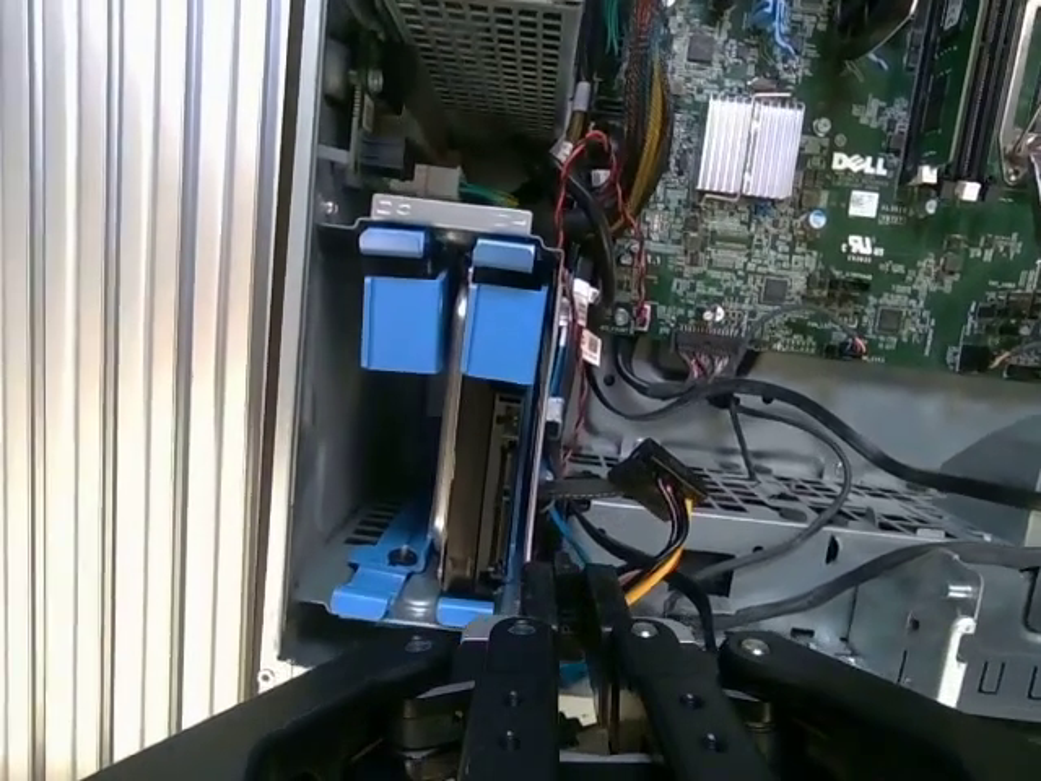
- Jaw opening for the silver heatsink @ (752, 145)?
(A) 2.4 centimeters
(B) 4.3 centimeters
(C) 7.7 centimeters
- (B) 4.3 centimeters
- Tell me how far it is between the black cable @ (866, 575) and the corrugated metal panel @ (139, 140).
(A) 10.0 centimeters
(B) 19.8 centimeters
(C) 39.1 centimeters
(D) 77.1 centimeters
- (C) 39.1 centimeters
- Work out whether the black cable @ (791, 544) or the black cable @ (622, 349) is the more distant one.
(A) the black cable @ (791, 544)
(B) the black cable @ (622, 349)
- (B) the black cable @ (622, 349)
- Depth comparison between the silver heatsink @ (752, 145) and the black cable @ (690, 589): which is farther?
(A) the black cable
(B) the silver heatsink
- (B) the silver heatsink
